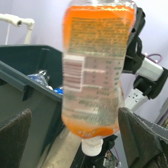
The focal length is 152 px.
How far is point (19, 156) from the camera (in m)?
0.117
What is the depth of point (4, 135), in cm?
9.3
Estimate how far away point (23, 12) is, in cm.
88.8
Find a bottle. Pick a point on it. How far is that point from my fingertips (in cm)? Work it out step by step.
Where the fingertips would meet: at (77, 109), depth ~ 14.8 cm
Bottle: at (93, 70), depth ~ 15.4 cm
Ahead = object depth - fingertip depth = 15.4 - 14.8 = 0.6 cm
Right of the fingertips ~ 1.7 cm
Down from the fingertips ~ -3.9 cm
Distance = sqrt(ahead**2 + right**2 + down**2) = sqrt(0.6**2 + 1.7**2 + (-3.9)**2) = 4.3 cm
